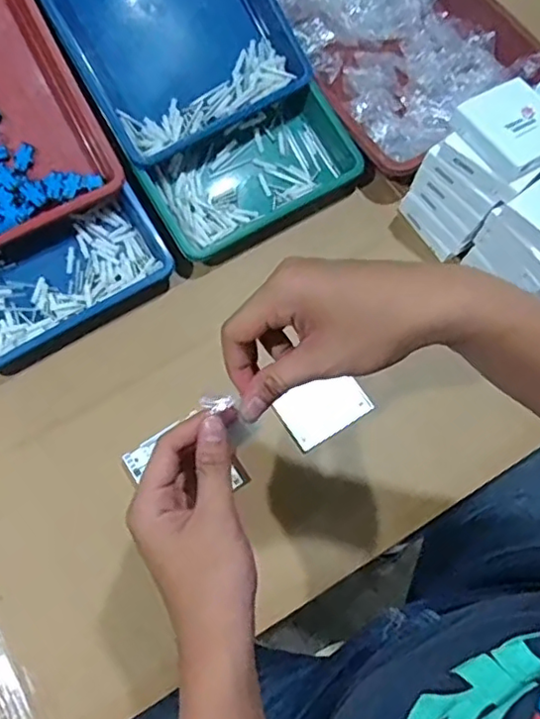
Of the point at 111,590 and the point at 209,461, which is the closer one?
the point at 209,461

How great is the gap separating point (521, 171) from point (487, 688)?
43.2 centimetres

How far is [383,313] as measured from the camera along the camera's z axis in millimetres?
334

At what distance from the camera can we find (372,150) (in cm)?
66.4

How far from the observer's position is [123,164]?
2.008 ft

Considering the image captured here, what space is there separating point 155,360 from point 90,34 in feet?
1.219

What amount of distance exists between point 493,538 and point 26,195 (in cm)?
58.3

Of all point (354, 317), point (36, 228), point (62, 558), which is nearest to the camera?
point (354, 317)

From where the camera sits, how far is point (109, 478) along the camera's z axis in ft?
1.962

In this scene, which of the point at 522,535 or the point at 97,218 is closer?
the point at 522,535

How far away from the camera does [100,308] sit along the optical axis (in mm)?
620

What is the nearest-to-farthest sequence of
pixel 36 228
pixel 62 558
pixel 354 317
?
1. pixel 354 317
2. pixel 62 558
3. pixel 36 228

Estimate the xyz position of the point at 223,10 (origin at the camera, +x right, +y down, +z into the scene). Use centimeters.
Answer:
(-5.6, -41.2, 67.0)

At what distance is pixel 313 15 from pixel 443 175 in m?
0.318

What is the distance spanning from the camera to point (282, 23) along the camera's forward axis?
651 millimetres

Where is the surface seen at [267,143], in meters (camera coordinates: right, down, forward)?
(-0.005, -0.258, 0.687)

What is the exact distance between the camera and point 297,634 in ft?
3.828

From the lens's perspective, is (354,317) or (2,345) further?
(2,345)

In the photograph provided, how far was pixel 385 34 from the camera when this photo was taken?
29.55 inches

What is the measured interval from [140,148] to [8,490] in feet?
1.274

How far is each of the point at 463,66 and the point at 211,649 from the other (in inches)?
27.99

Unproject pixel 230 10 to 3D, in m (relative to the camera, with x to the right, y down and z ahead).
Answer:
(-0.048, -0.412, 0.670)

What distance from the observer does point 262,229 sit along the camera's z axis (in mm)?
682
